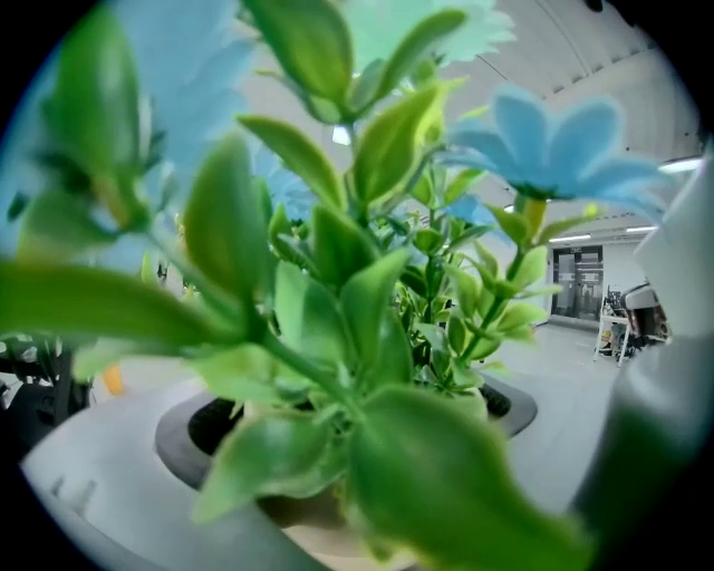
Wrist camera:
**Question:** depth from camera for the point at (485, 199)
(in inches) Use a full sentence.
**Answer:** The point at (485, 199) lies at roughly 101.0 inches from the camera.

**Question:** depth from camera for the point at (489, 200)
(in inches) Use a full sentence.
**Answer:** The point at (489, 200) lies at roughly 101.1 inches from the camera.

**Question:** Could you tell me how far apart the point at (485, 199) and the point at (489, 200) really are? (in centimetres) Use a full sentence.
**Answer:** The distance from the point at (485, 199) to the point at (489, 200) is 8.8 centimetres.

